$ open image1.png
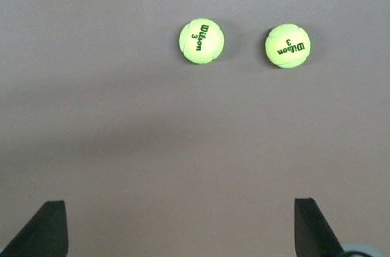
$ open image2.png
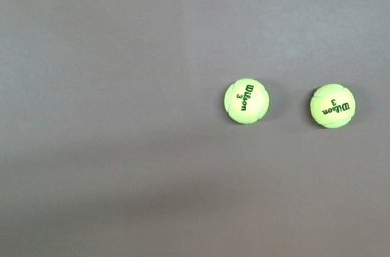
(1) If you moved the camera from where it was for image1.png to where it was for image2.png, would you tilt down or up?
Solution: up
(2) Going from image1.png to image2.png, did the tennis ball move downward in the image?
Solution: yes
